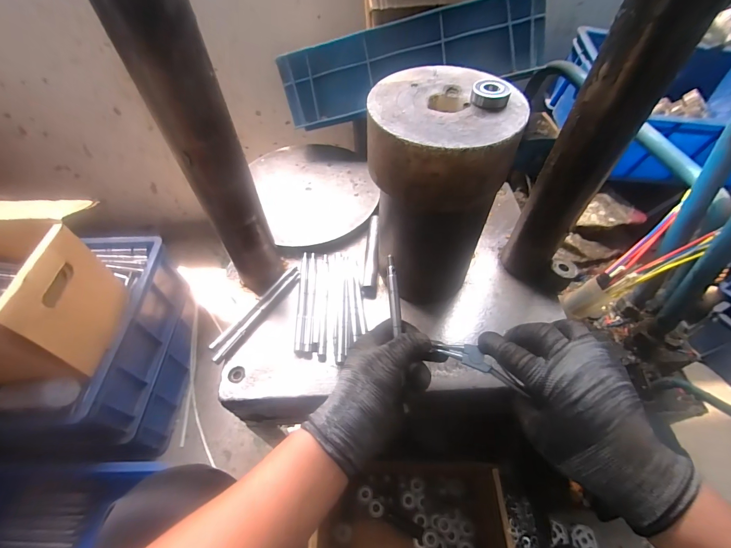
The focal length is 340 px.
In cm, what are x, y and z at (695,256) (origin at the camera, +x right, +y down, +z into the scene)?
(40.1, -2.1, 41.2)

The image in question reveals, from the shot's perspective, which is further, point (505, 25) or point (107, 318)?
point (107, 318)

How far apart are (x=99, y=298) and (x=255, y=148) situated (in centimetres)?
56.4

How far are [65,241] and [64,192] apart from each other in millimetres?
670

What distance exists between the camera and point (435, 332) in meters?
0.45

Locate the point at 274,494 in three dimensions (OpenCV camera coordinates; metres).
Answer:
(-0.072, 0.174, 0.267)

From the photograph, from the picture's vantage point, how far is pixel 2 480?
0.62 m

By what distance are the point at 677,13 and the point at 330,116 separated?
45.9 centimetres

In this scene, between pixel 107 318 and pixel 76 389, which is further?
pixel 107 318

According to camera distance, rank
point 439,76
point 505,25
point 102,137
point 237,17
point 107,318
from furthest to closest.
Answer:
point 102,137 → point 237,17 → point 107,318 → point 505,25 → point 439,76

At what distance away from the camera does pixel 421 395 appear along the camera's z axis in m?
0.35

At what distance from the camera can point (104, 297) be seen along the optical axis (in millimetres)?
599

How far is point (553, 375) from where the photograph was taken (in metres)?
0.28

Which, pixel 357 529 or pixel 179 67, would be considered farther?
pixel 357 529

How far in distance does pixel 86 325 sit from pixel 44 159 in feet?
2.26

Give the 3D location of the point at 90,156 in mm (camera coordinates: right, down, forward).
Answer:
(-772, -330, 951)

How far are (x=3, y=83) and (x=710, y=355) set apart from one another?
1.79 metres

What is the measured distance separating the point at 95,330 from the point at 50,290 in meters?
0.11

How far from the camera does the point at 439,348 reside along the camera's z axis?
1.129ft

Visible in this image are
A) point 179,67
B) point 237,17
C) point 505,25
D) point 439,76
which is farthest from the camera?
point 237,17

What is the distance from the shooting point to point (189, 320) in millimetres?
851

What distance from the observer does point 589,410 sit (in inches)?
10.14

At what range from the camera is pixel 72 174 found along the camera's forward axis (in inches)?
38.59
